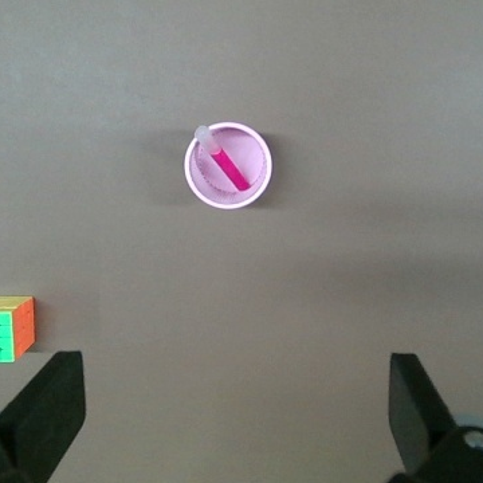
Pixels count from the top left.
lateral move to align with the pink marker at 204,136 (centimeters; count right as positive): -5.7
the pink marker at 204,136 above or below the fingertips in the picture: above
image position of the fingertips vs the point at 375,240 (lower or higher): lower
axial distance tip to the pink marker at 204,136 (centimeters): 37.6
